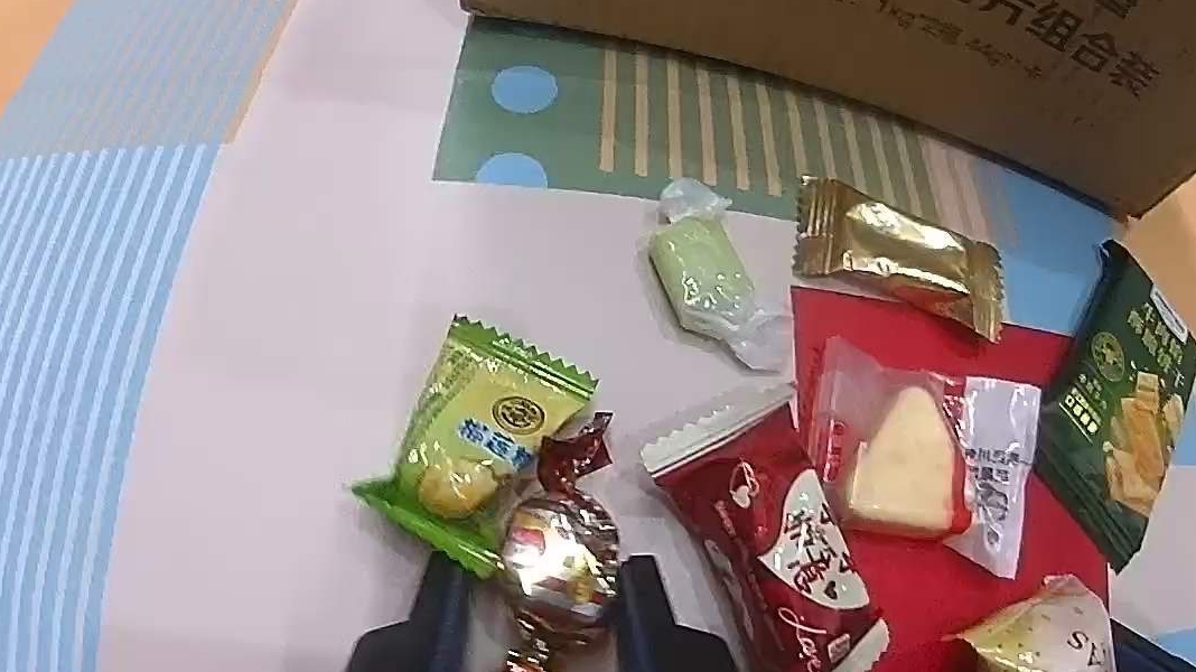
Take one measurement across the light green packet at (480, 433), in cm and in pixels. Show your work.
True span ≈ 4.3 cm
Edge pixels: (419, 536), (533, 346)
Span in the image = sqrt((533 - 419)^2 + (536 - 346)^2) = 222 px
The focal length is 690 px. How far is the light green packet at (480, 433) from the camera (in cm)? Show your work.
Distance = focal length * true span / span in the image = 690 * 4.3 / 222 = 13.4 cm
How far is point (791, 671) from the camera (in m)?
0.11
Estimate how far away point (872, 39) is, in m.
0.14
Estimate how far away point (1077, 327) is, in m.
0.15
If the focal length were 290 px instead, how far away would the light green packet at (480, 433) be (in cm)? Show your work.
Distance = focal length * true span / span in the image = 290 * 4.3 / 222 = 5.6 cm
